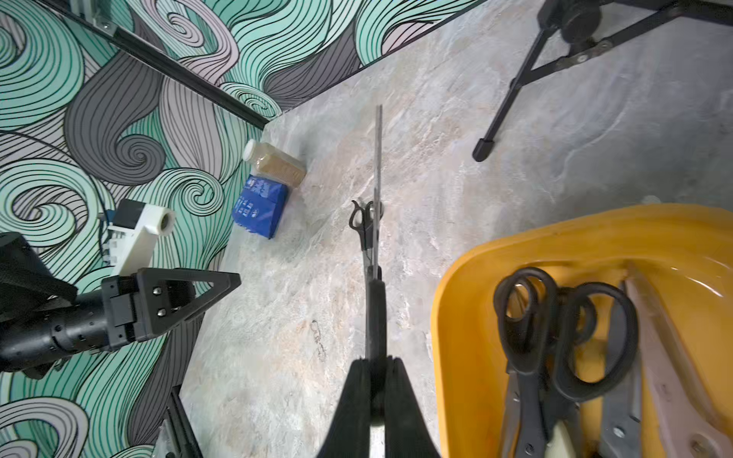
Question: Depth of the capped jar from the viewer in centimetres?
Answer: About 46.1 cm.

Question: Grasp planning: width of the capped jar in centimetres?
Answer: About 5.4 cm.

